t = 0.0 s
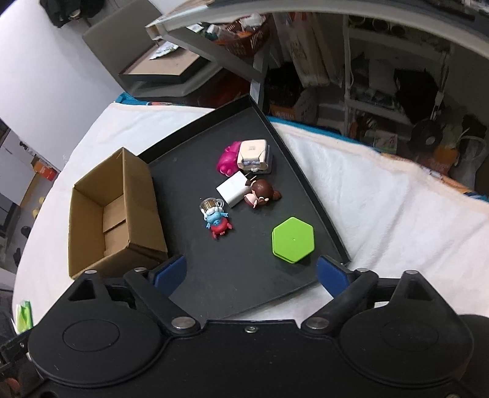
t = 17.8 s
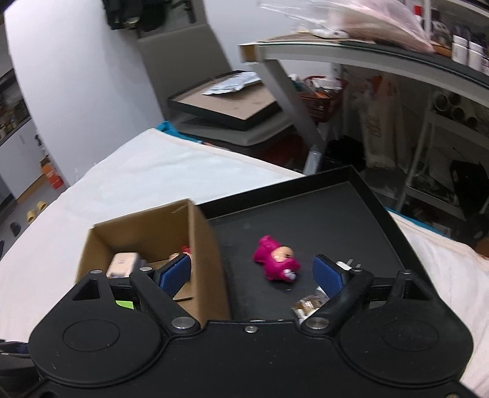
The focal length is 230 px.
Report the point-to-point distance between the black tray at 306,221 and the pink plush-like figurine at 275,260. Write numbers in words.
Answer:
nine centimetres
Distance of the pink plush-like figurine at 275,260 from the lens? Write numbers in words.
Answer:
twenty-six centimetres
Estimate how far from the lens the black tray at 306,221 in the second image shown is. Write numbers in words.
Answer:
thirty-three centimetres
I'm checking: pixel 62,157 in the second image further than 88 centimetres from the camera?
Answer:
yes
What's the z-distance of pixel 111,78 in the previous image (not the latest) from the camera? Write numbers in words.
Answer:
one hundred thirty-five centimetres
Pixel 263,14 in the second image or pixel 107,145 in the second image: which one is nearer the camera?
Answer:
pixel 263,14 in the second image
